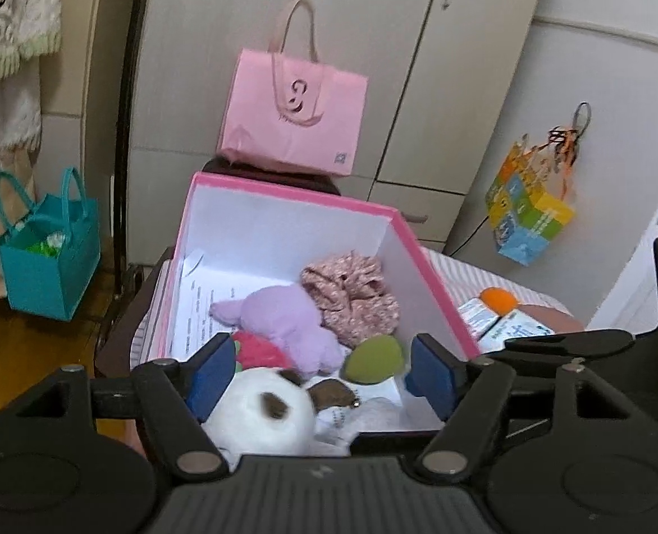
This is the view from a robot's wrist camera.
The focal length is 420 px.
1. Say the depth of pixel (370,49). Roughly is fine.
38 in
2. Is pixel (562,506) or is pixel (283,449) the farther one from the camera?
pixel (283,449)
3. What's the z-distance of pixel (165,414) from the camera? Roughly is fine.
3 in
4. Say whether pixel (60,102) is located less than 87 in from the camera that shot this. (yes/no)
yes
5. I'm wondering how far pixel (165,414) is from pixel (60,102). Roughly is fine.
48 in
